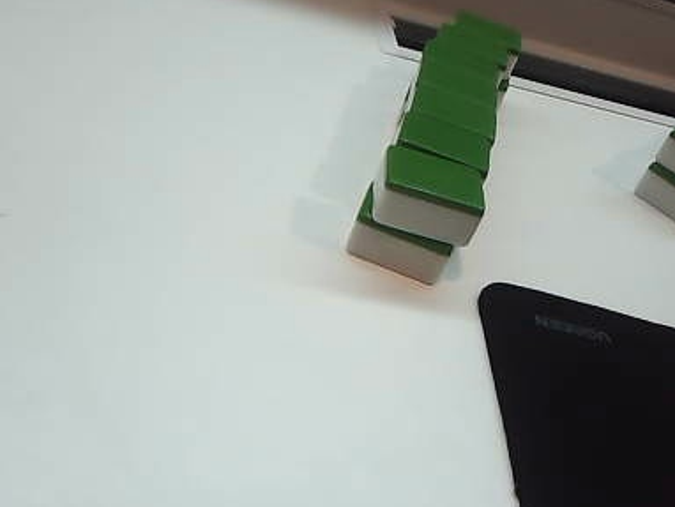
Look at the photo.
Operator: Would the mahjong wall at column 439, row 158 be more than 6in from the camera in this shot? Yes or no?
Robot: Yes
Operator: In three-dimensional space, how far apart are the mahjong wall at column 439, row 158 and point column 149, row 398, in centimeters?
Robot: Close to 16.8cm.
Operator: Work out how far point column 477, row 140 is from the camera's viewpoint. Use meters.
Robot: Roughly 0.376m from the viewpoint.
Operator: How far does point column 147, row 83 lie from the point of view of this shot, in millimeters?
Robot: 413mm, roughly.
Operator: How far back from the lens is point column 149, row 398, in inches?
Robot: I'd estimate 10.1in.
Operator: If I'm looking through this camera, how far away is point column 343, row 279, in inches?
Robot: The camera is 13.2in from point column 343, row 279.
